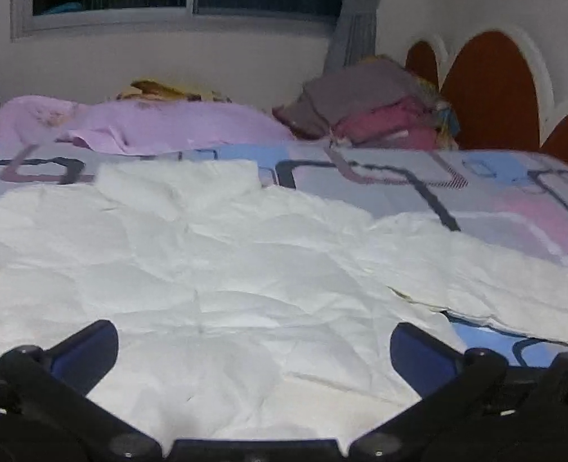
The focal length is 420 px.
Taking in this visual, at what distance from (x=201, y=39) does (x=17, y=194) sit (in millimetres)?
1616

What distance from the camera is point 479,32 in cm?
146.4

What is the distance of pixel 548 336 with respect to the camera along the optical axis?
1.276 feet

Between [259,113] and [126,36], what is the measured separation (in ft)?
3.688

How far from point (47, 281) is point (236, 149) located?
0.458 meters

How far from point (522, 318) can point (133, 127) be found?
0.781m

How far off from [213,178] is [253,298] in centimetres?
22.3

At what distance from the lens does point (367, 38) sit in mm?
1911

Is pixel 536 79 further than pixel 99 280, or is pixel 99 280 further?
pixel 536 79

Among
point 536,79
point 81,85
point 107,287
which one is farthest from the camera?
point 81,85

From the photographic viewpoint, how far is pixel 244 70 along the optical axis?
191.5 cm

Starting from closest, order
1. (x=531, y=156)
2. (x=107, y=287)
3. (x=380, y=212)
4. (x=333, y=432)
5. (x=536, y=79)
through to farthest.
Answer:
1. (x=333, y=432)
2. (x=107, y=287)
3. (x=380, y=212)
4. (x=531, y=156)
5. (x=536, y=79)

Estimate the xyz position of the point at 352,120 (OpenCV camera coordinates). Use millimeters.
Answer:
(253, -406, 1506)

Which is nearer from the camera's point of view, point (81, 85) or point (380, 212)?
point (380, 212)

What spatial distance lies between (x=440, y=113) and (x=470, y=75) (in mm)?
249

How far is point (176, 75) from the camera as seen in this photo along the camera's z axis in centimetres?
185.1

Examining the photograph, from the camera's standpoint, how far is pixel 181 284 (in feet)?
1.200

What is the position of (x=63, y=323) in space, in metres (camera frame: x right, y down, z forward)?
(-0.174, 0.074, 0.296)

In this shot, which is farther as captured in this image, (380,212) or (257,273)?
(380,212)

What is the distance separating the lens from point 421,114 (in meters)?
1.500

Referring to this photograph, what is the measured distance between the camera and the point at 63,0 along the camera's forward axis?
62.23 inches

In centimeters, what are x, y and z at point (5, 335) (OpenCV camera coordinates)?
(-22.2, 8.4, 27.8)

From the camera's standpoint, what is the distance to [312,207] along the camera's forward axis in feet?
1.686
